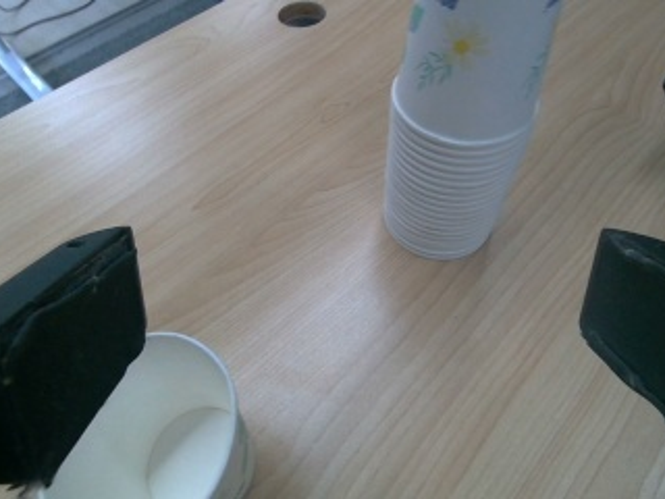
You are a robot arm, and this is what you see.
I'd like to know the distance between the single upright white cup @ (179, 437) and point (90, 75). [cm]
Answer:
In the real scene, the single upright white cup @ (179, 437) and point (90, 75) are separated by 34.6 cm, point to point.
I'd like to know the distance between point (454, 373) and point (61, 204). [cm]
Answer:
In the real scene, point (454, 373) and point (61, 204) are separated by 29.5 cm, point to point.
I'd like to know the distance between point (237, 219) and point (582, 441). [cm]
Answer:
In the real scene, point (237, 219) and point (582, 441) are separated by 24.1 cm, point to point.
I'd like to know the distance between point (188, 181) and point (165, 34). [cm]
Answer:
In the real scene, point (188, 181) and point (165, 34) are separated by 20.9 cm, point to point.
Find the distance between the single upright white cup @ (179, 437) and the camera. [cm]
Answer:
The single upright white cup @ (179, 437) lies at roughly 23.5 cm from the camera.
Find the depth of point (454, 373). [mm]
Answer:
Relative to the camera, point (454, 373) sits at a depth of 246 mm.
